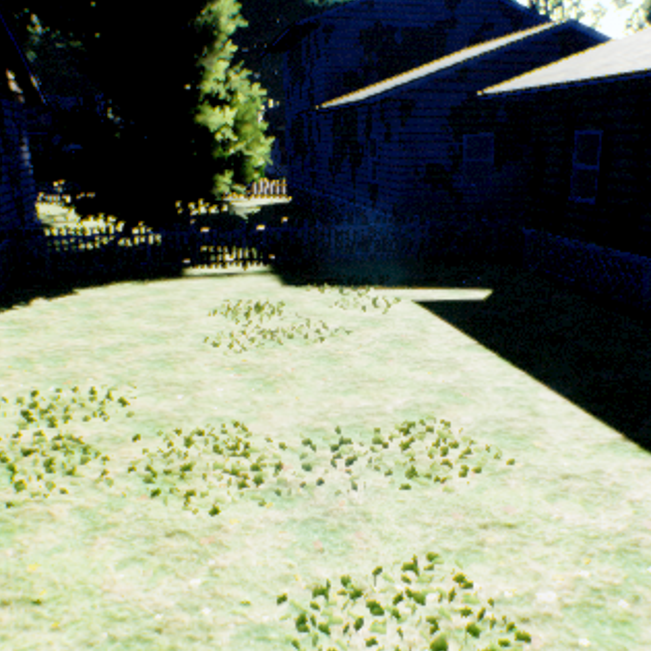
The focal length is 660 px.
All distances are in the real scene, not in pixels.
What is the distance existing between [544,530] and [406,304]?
8710mm

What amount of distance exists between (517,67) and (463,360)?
43.7 feet

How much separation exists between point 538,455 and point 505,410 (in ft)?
4.33

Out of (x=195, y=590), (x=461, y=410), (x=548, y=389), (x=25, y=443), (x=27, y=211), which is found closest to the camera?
(x=195, y=590)

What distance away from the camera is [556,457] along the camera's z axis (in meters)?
7.20

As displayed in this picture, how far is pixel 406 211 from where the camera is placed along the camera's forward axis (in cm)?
2058

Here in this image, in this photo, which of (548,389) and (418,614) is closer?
(418,614)

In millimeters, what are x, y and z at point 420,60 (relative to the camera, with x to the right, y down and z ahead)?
(4256, -11525, 29447)

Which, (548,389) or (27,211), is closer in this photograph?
(548,389)

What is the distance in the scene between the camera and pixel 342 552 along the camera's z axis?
18.3 feet

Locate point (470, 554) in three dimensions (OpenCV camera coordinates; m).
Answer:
(1.25, 1.97, 5.51)

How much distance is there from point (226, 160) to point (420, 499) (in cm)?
1509

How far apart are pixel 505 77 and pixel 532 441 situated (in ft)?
51.4

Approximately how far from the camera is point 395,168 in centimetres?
2043

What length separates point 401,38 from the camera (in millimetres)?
29036

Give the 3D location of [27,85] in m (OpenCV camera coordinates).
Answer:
(-8.67, -6.98, 20.16)

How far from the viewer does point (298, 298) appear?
589 inches

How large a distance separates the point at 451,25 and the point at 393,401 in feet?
82.9

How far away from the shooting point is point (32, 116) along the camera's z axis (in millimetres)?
69496

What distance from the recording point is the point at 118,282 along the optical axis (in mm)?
17034

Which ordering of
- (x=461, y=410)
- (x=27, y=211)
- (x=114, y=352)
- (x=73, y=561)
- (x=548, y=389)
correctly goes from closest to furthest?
(x=73, y=561) < (x=461, y=410) < (x=548, y=389) < (x=114, y=352) < (x=27, y=211)

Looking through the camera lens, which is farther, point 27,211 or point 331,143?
point 331,143

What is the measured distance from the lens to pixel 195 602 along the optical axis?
5.03 meters
